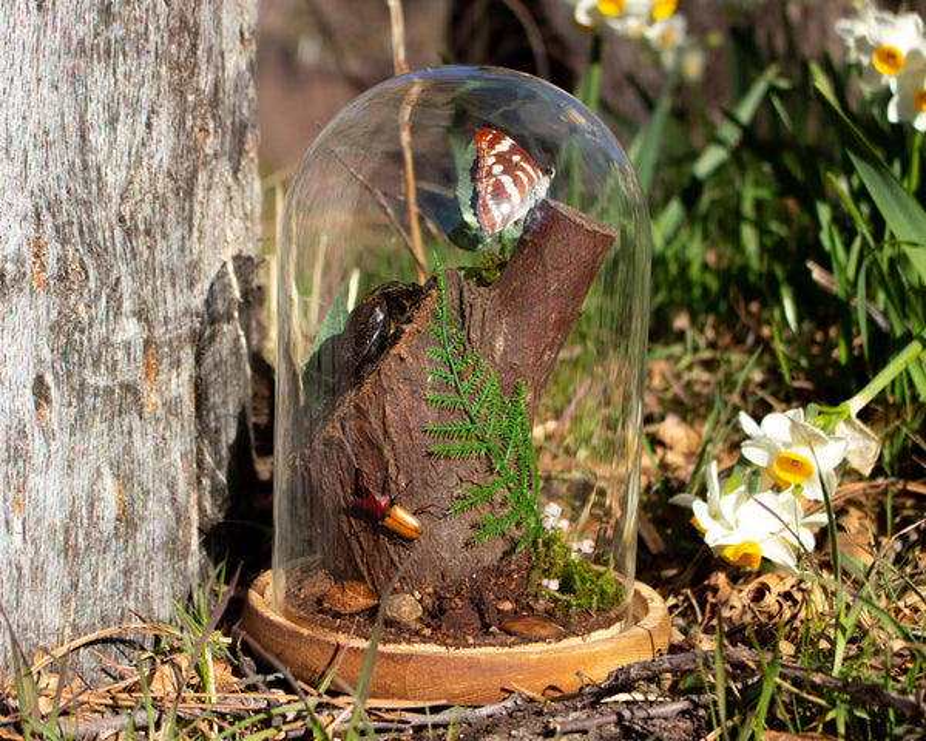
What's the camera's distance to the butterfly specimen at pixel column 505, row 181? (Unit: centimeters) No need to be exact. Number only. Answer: 58
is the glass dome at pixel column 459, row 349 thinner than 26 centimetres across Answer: Yes.
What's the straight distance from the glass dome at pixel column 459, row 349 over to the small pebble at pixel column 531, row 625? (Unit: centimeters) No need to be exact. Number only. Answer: 12
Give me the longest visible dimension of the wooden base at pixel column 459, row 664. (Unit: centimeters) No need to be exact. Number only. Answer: 16
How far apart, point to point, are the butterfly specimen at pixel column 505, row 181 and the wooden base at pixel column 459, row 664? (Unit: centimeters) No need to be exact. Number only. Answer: 20
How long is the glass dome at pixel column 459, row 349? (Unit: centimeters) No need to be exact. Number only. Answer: 22
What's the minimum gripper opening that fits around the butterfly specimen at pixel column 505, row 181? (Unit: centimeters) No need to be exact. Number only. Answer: 3
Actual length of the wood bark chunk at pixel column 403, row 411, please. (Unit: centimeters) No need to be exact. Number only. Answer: 18
